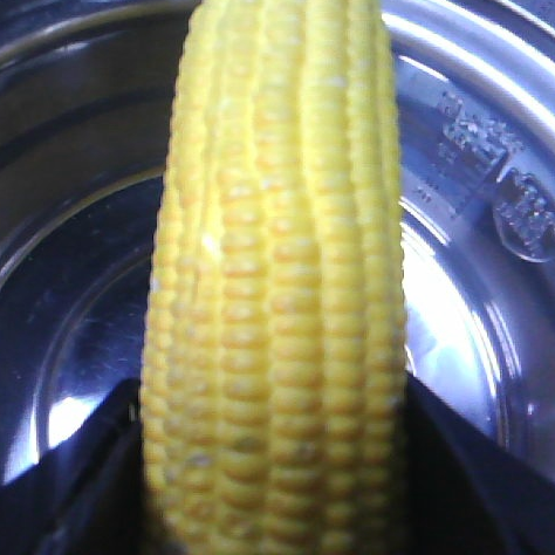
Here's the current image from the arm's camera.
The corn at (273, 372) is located 0.035 m from the end effector's fingertips.
